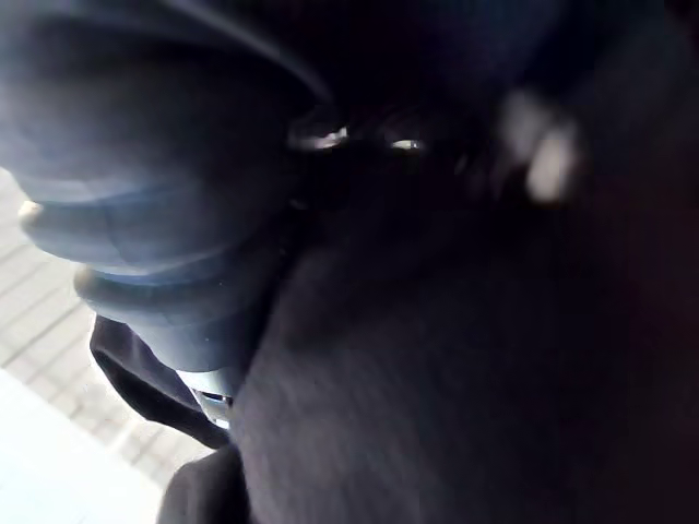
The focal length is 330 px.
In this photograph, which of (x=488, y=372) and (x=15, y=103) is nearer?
(x=15, y=103)

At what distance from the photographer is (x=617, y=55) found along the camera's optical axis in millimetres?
74

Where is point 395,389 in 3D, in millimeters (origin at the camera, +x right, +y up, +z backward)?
(10, -21, -61)

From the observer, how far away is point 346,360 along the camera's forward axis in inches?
2.64

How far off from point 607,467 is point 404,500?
0.032m

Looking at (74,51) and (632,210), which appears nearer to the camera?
(74,51)

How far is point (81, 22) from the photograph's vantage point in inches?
1.72

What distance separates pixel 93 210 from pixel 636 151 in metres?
0.110

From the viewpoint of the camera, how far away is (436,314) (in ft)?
0.218

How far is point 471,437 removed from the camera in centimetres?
6.8

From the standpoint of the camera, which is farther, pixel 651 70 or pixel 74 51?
pixel 651 70

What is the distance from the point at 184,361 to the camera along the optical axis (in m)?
0.078

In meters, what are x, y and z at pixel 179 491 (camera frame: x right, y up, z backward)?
(-0.041, -0.055, -0.084)

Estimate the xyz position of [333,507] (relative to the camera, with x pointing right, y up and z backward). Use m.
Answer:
(-0.001, -0.043, -0.061)

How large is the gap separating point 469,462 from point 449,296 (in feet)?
0.105

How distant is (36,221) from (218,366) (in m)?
0.046

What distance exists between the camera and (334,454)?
64 mm

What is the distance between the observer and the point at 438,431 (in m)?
0.061

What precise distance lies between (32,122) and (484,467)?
0.308 ft

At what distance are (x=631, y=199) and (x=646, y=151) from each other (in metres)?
0.011

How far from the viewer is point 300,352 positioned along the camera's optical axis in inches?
2.83
